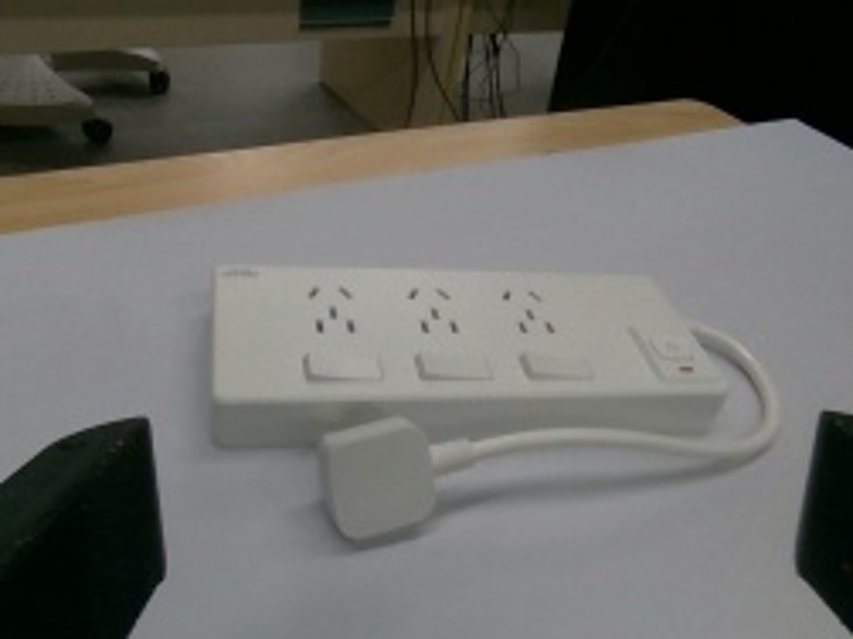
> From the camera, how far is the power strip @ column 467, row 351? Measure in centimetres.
30.3 centimetres
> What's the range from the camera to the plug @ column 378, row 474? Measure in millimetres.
246 millimetres
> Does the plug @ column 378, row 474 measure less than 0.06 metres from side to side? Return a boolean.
true
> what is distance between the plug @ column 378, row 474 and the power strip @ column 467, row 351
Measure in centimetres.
8.0 centimetres
